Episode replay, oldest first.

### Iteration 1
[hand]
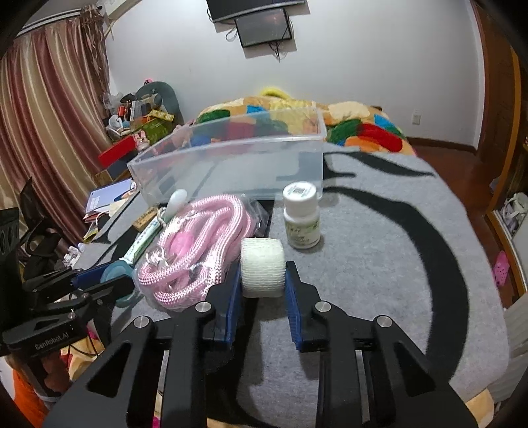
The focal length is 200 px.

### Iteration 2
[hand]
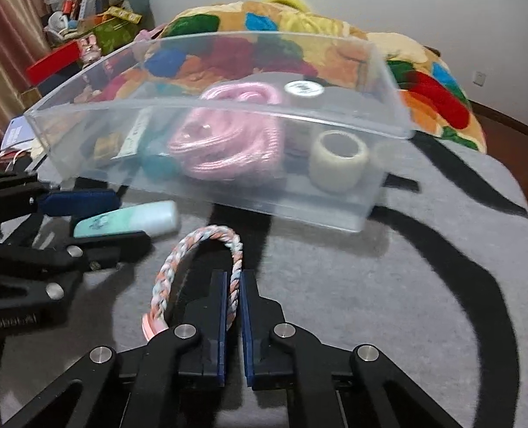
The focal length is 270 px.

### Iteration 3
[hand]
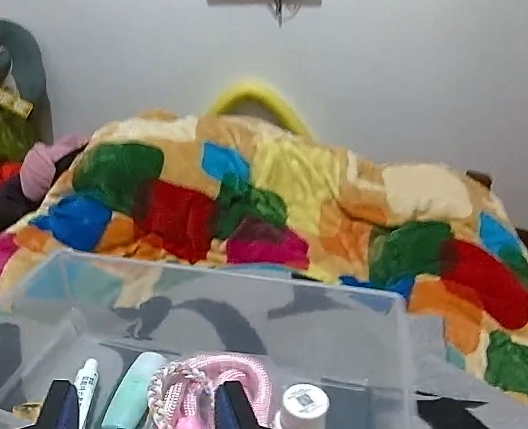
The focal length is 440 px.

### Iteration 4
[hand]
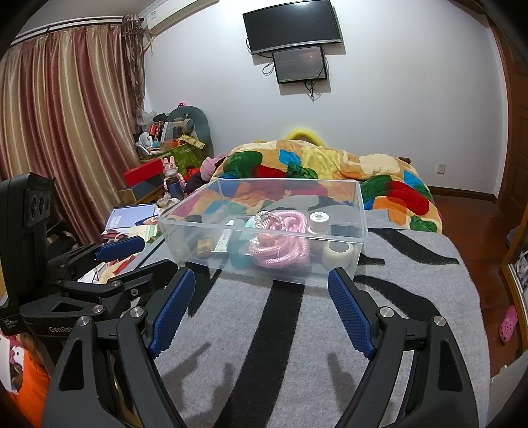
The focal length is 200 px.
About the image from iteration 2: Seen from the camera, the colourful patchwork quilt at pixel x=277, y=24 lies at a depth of 62 centimeters.
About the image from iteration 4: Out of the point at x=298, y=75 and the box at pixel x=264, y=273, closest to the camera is the box at pixel x=264, y=273.
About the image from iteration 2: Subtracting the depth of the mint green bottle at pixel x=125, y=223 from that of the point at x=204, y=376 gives -8 centimeters.
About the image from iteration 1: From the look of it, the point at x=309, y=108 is 28 centimeters from the camera.
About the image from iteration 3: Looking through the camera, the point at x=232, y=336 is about 30 centimeters away.
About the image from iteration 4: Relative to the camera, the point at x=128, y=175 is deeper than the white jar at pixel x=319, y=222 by 82 centimeters.
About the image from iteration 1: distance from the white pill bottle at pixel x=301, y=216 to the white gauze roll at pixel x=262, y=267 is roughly 5 centimeters
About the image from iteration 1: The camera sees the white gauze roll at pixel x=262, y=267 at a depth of 11 centimeters.
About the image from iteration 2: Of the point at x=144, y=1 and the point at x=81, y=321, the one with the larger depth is the point at x=144, y=1.
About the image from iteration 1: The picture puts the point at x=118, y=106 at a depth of 146 centimeters.
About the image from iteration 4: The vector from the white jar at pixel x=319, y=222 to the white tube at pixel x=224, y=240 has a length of 11 centimeters.
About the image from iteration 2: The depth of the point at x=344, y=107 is 24 centimeters.
